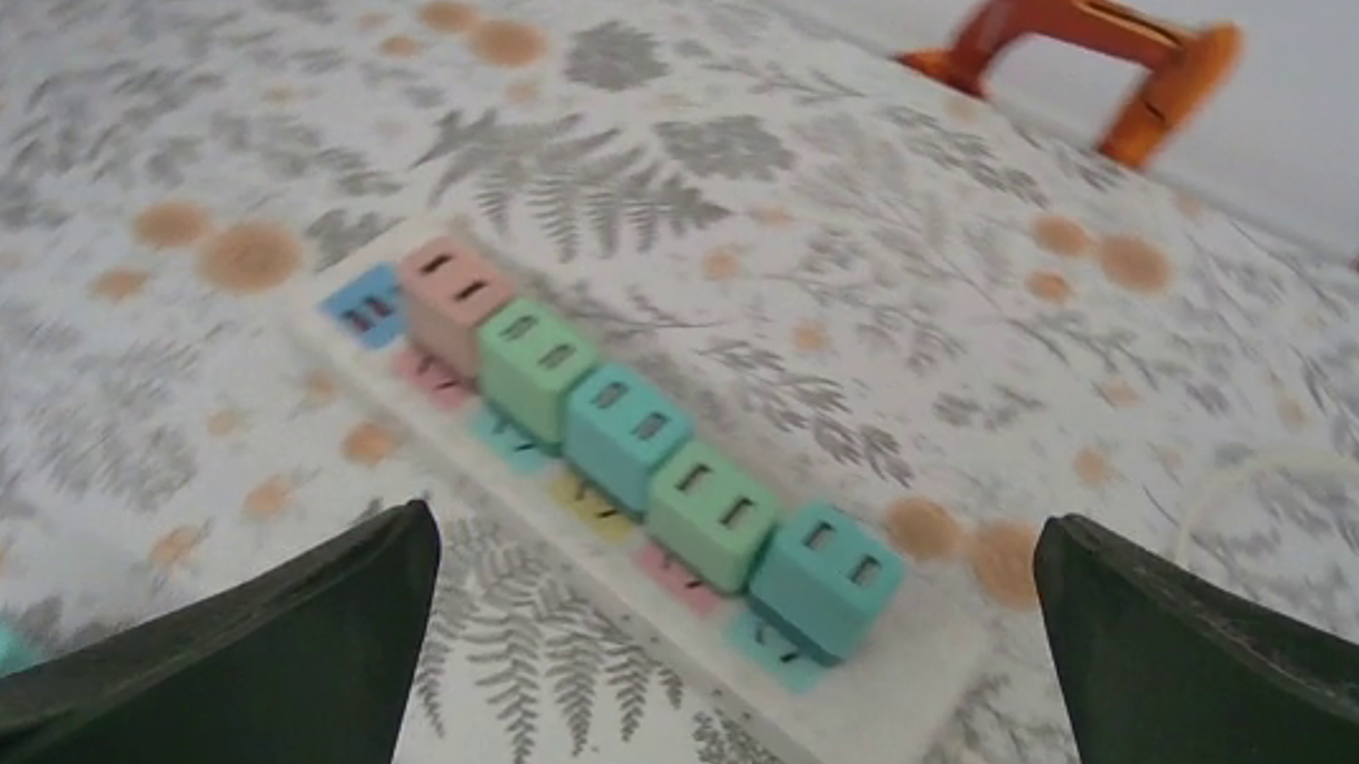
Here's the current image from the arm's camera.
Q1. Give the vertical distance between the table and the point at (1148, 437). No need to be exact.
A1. 0 inches

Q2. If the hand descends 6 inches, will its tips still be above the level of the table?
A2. Yes

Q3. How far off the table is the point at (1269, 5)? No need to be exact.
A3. 4 inches

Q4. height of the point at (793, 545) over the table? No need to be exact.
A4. 3 inches

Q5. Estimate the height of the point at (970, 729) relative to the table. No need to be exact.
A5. 0 inches

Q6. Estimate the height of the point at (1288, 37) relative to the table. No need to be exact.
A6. 3 inches

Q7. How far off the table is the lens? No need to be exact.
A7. 14 inches

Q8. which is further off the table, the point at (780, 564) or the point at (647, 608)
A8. The point at (780, 564)

